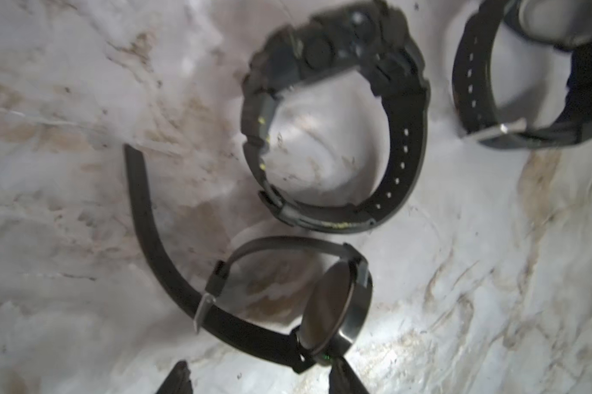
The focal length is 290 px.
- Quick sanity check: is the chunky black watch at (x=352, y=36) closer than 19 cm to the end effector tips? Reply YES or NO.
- YES
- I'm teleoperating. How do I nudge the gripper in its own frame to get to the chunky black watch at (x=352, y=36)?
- right 3.0 cm / up 9.3 cm / forward 3.8 cm
